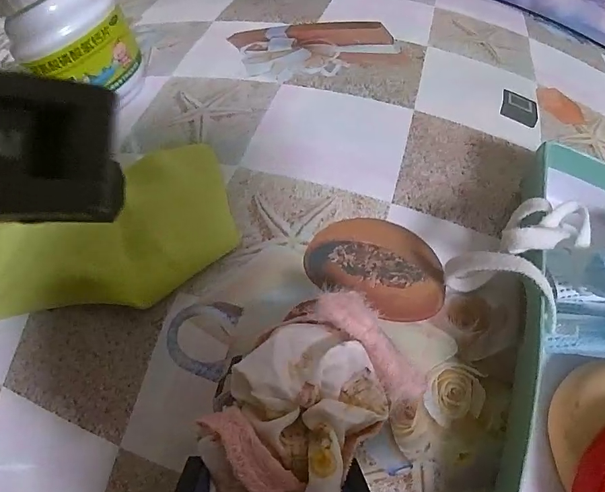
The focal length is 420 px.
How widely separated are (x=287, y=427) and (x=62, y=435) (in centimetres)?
9.4

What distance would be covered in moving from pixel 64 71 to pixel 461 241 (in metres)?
0.20

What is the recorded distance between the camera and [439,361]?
0.13m

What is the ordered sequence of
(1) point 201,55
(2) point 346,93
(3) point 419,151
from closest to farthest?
(3) point 419,151, (2) point 346,93, (1) point 201,55

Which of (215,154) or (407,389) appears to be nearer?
(407,389)

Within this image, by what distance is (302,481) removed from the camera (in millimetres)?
93

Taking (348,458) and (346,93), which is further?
(346,93)

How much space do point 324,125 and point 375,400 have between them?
13.0 centimetres

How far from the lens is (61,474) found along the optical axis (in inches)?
4.65

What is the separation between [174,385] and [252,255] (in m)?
0.06

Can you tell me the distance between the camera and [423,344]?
0.452 feet

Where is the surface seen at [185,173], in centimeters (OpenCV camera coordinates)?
(-5.0, -3.4, 17.6)

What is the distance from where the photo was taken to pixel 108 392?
13.3cm

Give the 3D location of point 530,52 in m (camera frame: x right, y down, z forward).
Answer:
(0.150, -0.141, 0.226)

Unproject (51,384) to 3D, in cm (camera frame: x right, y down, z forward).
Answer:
(-10.0, 5.0, 13.6)

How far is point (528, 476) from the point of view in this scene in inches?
4.31

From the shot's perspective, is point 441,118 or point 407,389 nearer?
point 407,389

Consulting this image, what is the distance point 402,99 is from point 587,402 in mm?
158

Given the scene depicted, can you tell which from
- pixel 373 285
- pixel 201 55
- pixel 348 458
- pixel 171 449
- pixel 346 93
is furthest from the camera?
pixel 201 55

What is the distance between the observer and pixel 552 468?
0.360 ft

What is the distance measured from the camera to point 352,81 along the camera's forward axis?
0.20 meters

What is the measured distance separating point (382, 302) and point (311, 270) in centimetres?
2.9

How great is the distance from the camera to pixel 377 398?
0.10 meters
